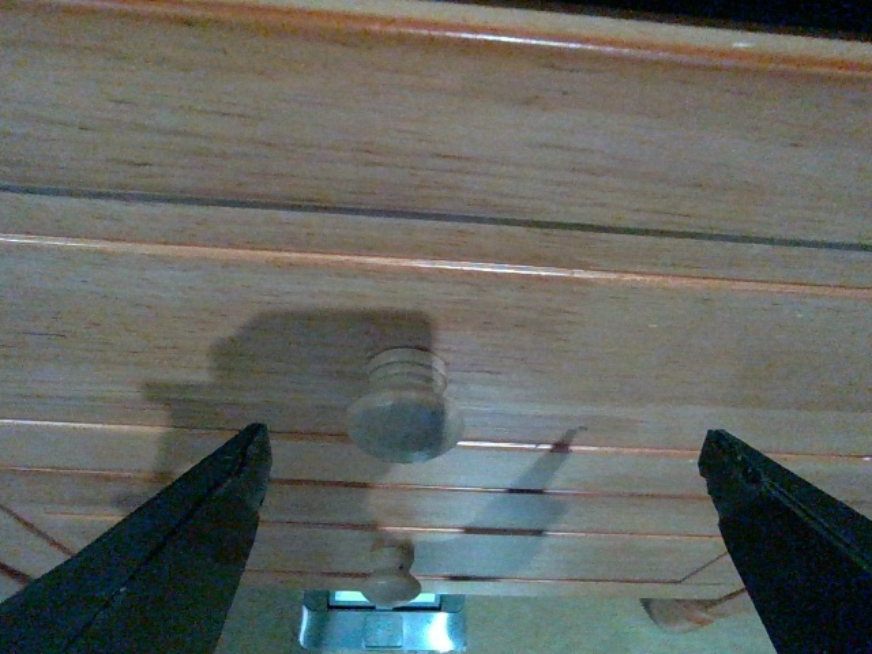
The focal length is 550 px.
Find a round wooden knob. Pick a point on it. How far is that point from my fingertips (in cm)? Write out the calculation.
Where the fingertips would meet: at (483, 449), depth: about 10.2 cm
Round wooden knob: at (402, 408), depth: about 9.8 cm
Forward = object depth - fingertip depth = 9.8 - 10.2 = -0.4 cm
Right of the fingertips: about -1.5 cm
Down from the fingertips: about -0.8 cm
Straight-line distance = sqrt(forward^2 + right^2 + down^2) = sqrt((-0.4)^2 + (-1.5)^2 + (-0.8)^2) = 1.7 cm
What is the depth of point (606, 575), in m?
0.24
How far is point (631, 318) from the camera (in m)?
0.10
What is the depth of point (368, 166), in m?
0.08
